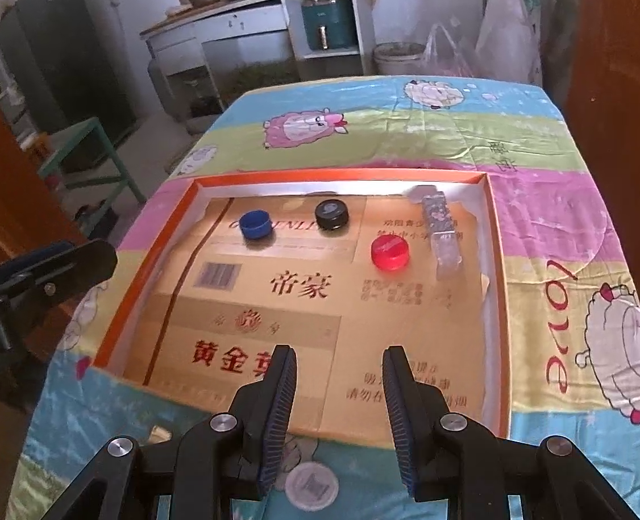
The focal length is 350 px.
The distance from the camera to point (213, 13) is 133 cm.
In terms of distance to the camera, between the white disc at (312, 487) and point (99, 220) the larger belongs to point (99, 220).
The camera is separated from the cloth at (548, 240) by 26 cm.
Of the two, point (534, 121) and point (148, 116), the farther is point (148, 116).
Between point (175, 103) and point (139, 141), the object deeper in the scene is point (139, 141).
The distance from the white disc at (312, 487) to point (139, 141) is 265 cm.
Seen from the camera, point (383, 489) lies at a depth of 17 cm.
